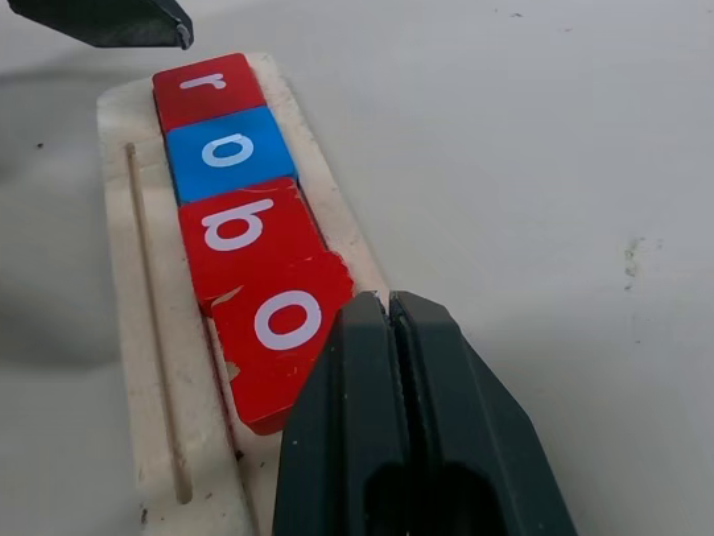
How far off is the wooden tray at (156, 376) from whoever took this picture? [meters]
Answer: about 0.114 m
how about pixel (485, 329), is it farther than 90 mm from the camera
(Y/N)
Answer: Y
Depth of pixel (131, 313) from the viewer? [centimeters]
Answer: about 12.3 cm
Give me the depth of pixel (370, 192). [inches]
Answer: about 5.8 in
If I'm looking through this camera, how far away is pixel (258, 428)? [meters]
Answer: about 0.100 m
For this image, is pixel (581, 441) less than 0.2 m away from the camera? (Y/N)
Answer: Y
